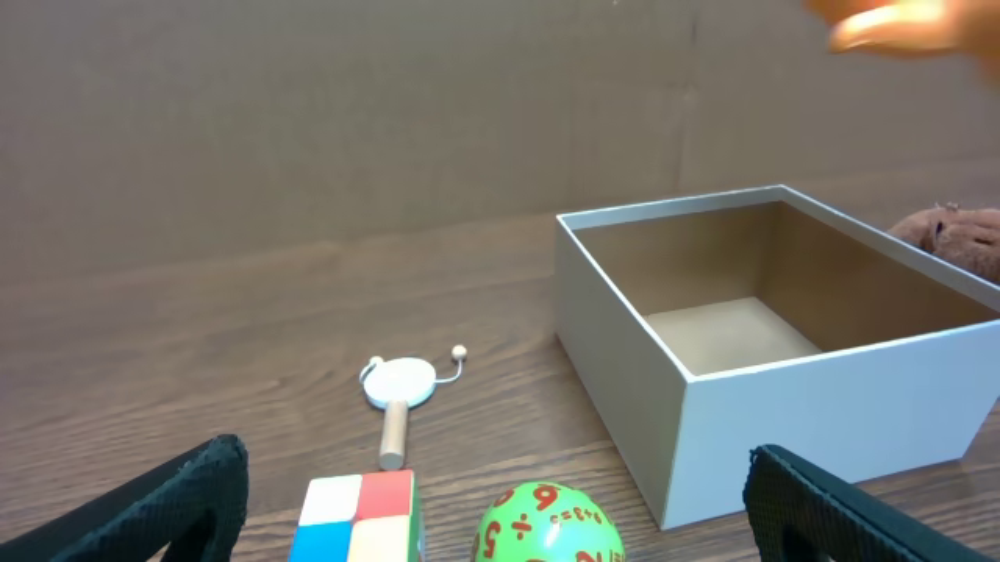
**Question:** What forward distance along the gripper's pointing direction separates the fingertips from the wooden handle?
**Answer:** Roughly 0.189 m.

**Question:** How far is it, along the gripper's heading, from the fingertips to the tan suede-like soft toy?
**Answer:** Roughly 0.241 m.

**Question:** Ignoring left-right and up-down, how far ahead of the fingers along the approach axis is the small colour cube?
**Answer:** Roughly 0.084 m.

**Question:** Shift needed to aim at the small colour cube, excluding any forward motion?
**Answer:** 0.061 m left, 0.119 m down.

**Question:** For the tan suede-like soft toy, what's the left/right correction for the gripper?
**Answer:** 0.297 m right.

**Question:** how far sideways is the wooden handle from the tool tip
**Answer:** 0.068 m left.

